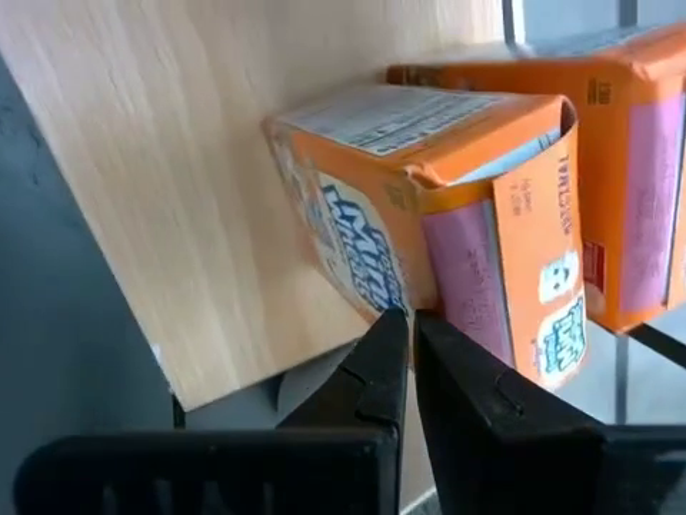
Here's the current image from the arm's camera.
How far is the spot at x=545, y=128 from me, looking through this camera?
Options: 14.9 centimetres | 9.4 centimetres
9.4 centimetres
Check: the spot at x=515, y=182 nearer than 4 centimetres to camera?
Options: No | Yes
No
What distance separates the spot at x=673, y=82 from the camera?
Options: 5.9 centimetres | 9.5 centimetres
9.5 centimetres
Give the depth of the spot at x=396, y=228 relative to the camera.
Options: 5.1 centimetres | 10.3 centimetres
10.3 centimetres
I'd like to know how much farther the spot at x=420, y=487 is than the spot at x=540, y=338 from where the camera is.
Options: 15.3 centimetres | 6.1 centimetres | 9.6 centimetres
6.1 centimetres
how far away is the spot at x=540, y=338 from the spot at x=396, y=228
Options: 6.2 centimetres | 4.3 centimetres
4.3 centimetres
